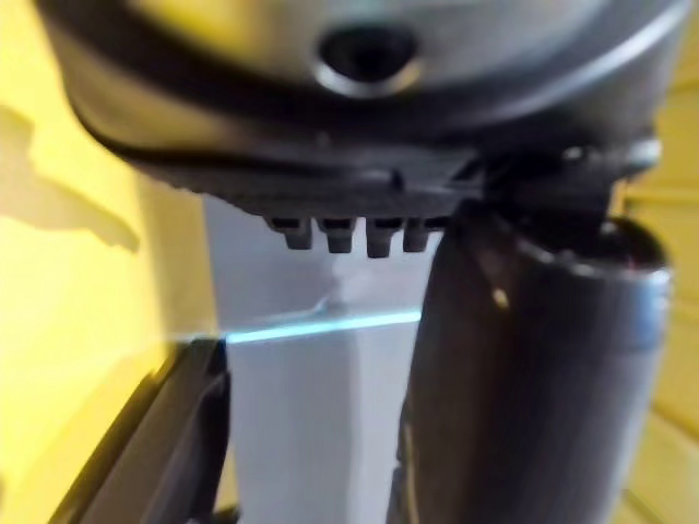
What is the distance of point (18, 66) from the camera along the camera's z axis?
14.4 cm

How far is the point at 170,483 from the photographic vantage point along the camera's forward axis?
183 millimetres

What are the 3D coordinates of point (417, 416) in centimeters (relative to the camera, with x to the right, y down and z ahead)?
(1.1, 2.6, 6.3)

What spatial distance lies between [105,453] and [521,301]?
23.6 centimetres

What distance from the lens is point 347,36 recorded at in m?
0.037

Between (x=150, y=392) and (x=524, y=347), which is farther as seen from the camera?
(x=150, y=392)

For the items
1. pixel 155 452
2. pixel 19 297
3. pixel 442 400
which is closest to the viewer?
pixel 442 400

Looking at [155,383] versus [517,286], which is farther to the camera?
[155,383]

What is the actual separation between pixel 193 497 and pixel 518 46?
272 millimetres

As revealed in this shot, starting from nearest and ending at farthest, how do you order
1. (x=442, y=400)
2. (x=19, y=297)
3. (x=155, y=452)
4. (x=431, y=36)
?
(x=431, y=36)
(x=442, y=400)
(x=19, y=297)
(x=155, y=452)

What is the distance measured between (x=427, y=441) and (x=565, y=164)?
5.1 cm

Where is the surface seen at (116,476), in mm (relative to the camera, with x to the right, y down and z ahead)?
(-129, 102, 170)

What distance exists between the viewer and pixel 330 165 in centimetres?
4.6

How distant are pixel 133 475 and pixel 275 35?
8.65 inches

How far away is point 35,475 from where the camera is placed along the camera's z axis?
13.0 centimetres

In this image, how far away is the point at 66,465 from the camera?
150 mm

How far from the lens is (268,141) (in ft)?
0.143

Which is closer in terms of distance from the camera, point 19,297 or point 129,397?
point 19,297

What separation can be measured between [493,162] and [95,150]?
25.2 cm

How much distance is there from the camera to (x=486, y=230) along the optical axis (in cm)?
5.0

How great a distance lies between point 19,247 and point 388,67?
0.180 m

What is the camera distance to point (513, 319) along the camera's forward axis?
46 mm

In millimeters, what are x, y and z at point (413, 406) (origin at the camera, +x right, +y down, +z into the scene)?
(10, 25, 65)
